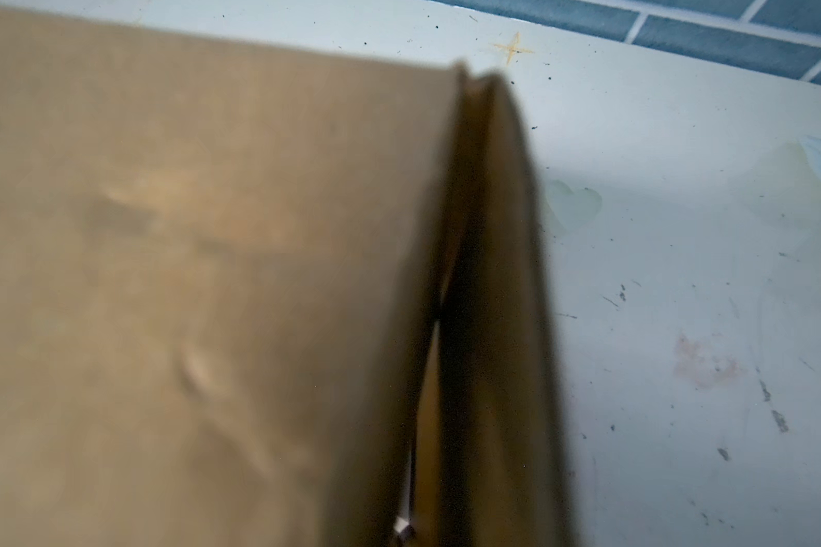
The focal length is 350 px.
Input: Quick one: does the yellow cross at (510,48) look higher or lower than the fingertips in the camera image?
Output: higher
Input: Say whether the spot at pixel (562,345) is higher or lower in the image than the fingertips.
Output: higher
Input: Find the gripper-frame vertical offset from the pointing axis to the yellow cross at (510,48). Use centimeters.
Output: 11.6 centimetres up
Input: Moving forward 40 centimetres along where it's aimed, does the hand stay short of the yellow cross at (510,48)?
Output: no
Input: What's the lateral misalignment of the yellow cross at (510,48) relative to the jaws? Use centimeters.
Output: 11.2 centimetres right
